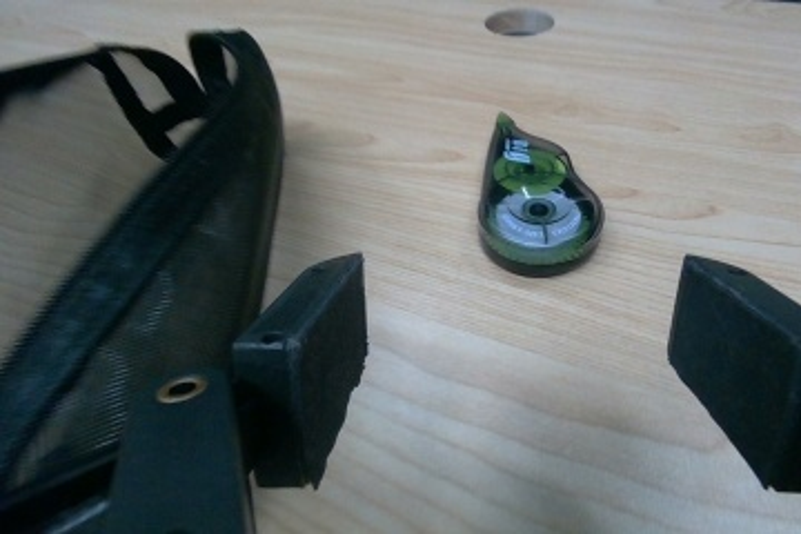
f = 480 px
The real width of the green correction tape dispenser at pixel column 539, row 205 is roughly 5.0 centimeters.
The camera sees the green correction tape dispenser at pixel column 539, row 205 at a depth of 19.0 centimeters.
